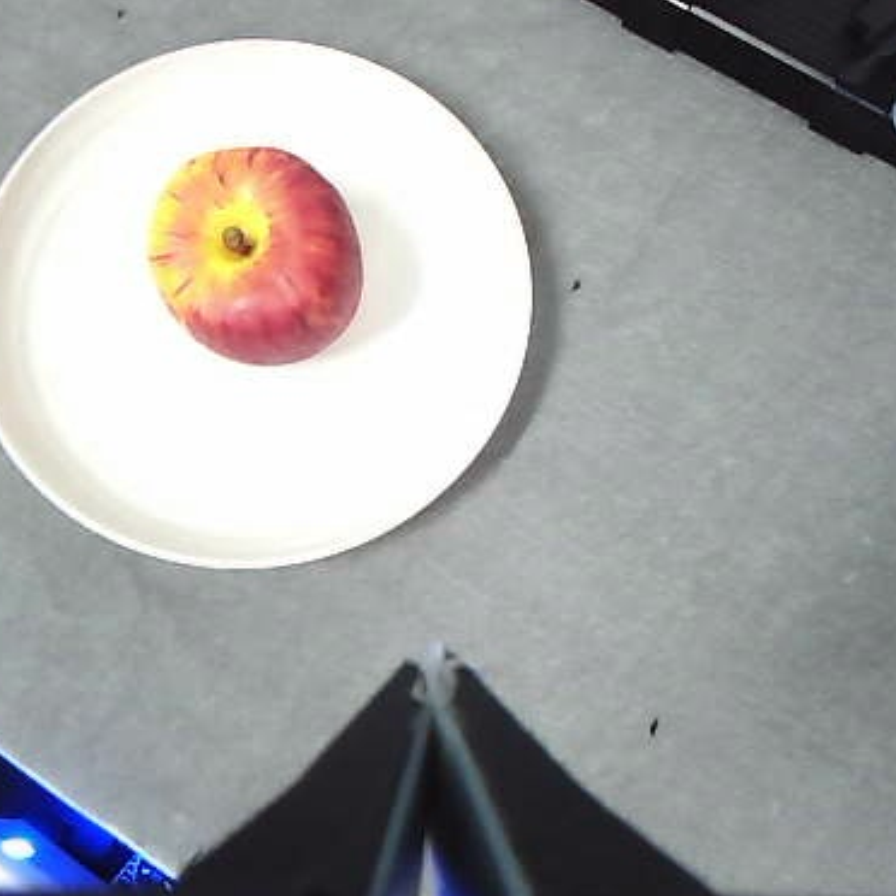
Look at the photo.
The left gripper takes the plate at (210, 461) and the right gripper takes the apple, both held across their width. Which gripper is closed further, right arm or left arm?
Right arm.
Would a computed width ratio of the plate at (210, 461) over the apple above one be a mistake?
No.
